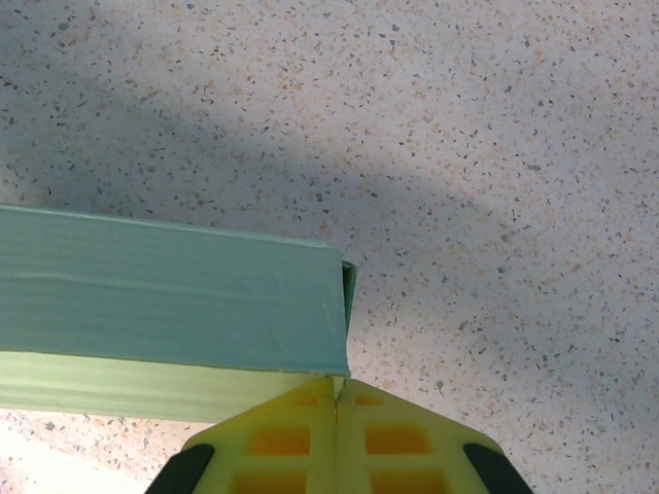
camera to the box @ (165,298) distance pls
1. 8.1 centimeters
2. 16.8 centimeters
1
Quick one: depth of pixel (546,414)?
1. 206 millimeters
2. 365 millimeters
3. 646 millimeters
1
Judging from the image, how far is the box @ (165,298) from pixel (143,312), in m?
0.005 meters.
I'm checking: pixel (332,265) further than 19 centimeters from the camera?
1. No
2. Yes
1
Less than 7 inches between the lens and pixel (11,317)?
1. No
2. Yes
2
